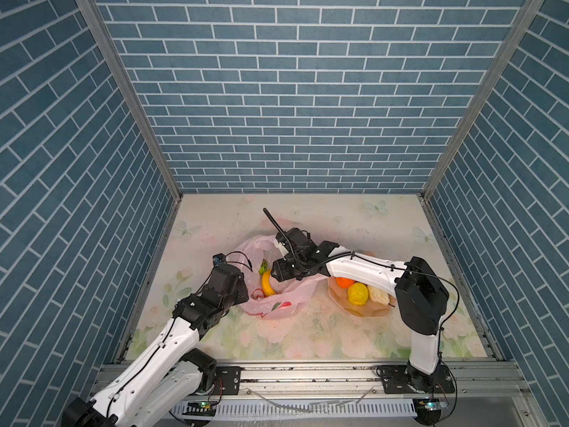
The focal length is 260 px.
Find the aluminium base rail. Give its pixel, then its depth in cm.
(267, 392), 74.2 cm
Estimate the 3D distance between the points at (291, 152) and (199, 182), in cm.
45.9
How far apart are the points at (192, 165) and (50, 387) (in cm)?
83.0
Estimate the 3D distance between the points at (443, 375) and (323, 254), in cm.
52.8
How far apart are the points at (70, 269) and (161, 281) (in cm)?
32.2
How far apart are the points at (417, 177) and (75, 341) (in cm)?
135.2
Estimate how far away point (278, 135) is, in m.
1.033
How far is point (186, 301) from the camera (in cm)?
56.5
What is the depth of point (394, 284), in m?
0.506
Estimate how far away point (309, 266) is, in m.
0.655
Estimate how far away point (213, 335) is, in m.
0.839
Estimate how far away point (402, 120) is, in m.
0.984
